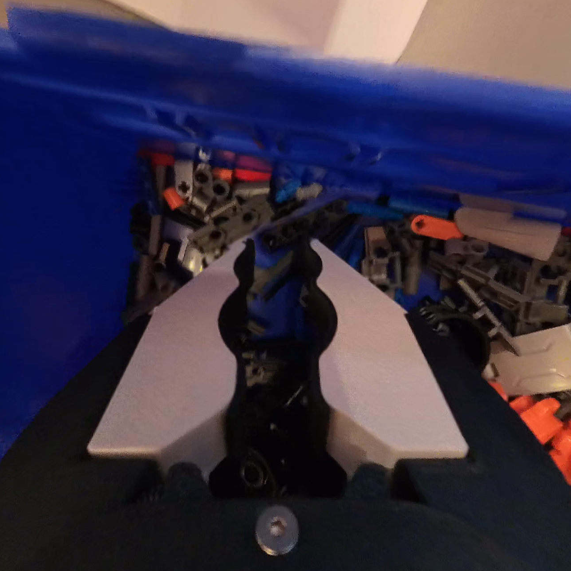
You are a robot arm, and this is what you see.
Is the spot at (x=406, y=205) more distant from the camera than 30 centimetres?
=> no
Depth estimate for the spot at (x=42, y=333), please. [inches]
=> Depth: 4.6 inches.
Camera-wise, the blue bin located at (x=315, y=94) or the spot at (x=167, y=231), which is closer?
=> The closer one is the blue bin located at (x=315, y=94).
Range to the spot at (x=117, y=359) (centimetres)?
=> Maybe 8.0 centimetres.
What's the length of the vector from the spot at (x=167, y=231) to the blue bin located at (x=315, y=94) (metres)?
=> Looks like 0.120 metres.
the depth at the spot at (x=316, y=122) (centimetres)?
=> Depth: 7.1 centimetres.
